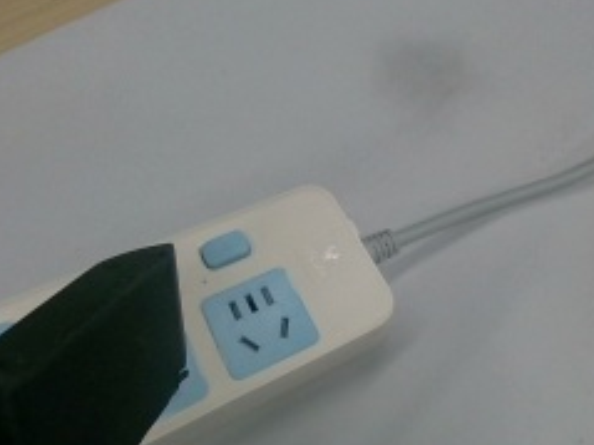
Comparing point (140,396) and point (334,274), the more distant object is point (334,274).
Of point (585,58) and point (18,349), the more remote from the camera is point (585,58).
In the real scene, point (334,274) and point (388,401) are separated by 58 mm, point to point.
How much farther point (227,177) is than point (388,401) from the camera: 57 mm.
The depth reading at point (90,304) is 75 mm.
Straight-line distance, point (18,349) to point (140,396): 20 mm.
